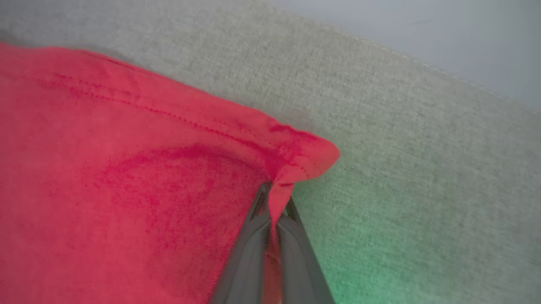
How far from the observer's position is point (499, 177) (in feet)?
0.408

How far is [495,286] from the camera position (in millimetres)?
115

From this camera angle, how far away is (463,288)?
11.5 cm

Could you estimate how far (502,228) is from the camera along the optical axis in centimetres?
12.0
